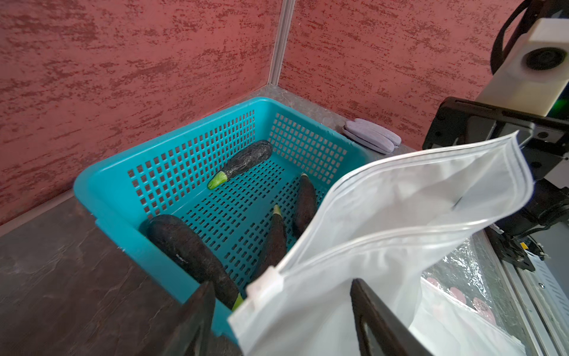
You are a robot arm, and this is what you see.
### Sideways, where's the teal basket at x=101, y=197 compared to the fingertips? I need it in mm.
left: 181

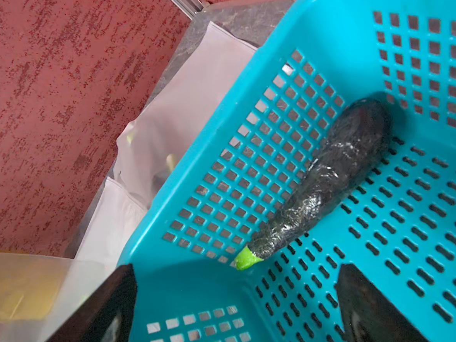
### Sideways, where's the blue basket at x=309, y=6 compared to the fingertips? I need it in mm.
right: 49

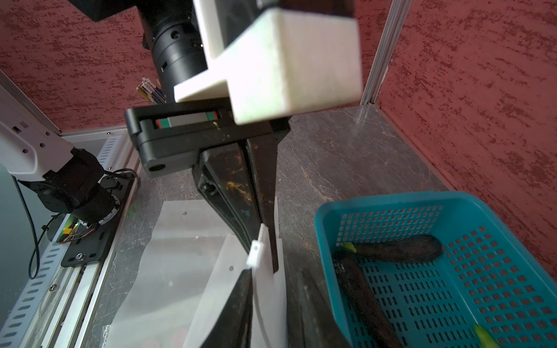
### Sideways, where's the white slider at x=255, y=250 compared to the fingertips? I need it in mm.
left: 11

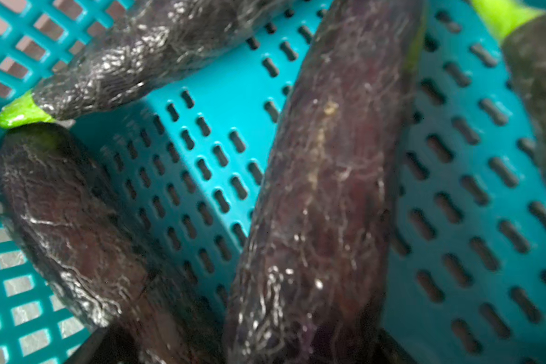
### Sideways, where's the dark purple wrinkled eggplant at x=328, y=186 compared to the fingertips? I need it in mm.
right: 20

